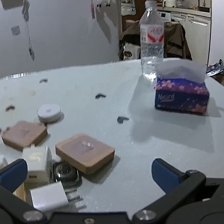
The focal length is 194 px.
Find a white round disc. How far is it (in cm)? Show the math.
Position in the image: (49, 113)
Opposite edges: (38, 118), (60, 109)
Size in pixels = √((60 − 38)² + (118 − 109)²) = 24 px
True size ≈ 5.0 cm
Distance from the camera = focal length × true size ÷ size in pixels = 194 × 5.0 ÷ 24 = 40.4 cm
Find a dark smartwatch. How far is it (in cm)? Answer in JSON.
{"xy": [64, 175], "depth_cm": 25.0}
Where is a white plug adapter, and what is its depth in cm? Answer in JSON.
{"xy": [49, 199], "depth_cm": 20.3}
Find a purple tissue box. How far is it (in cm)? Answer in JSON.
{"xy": [181, 96], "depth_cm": 35.3}
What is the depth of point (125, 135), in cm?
33.2
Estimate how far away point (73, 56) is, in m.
1.20
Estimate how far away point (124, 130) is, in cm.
34.4
